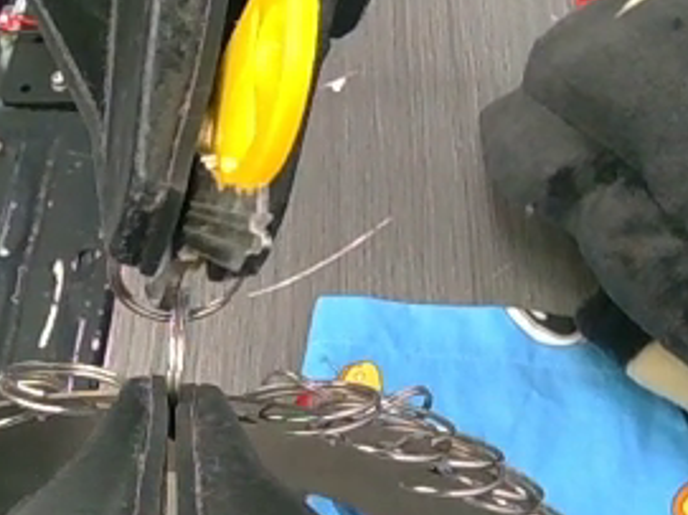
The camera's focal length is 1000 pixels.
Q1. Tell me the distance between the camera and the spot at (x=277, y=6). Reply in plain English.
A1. The spot at (x=277, y=6) appears at a camera distance of 3.9 inches.

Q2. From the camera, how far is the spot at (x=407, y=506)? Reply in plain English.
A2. Seen from the camera, the spot at (x=407, y=506) lies at a depth of 6.7 inches.

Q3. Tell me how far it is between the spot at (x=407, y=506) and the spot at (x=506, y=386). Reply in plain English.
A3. A straight line from the spot at (x=407, y=506) to the spot at (x=506, y=386) would be 10.5 inches long.

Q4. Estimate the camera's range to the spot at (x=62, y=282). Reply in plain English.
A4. The scene depth at the spot at (x=62, y=282) is 18.2 inches.

